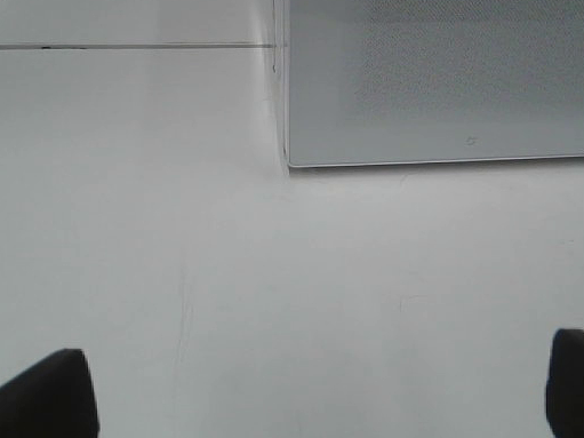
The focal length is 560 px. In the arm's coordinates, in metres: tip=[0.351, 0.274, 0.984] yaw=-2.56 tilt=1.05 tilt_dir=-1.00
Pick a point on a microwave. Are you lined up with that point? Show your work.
Microwave: at (391, 77)
Spot straight below the gripper: below the image
Error right in the image ~ 0.063 m
Error up in the image ~ 0.351 m
Image right, in the arm's axes = (cos(yaw), sin(yaw)) = (cos(-2.56), sin(-2.56)) = (-0.836, -0.549)
Image up, in the arm's axes = (-sin(yaw), cos(yaw)) = (0.549, -0.836)
Move = error right * image right + error up * image up = 0.063 * (-0.836, -0.549) + 0.351 * (0.549, -0.836) = (0.140, -0.328) m
New position = tip + move = (0.351, 0.274) + (0.140, -0.328) = (0.491, -0.054) m
Length of the move = sqrt(0.140**2 + (-0.328)**2) = 0.357 m
Lined up (within 0.02 m)? 0.357 >= 0.02, so no
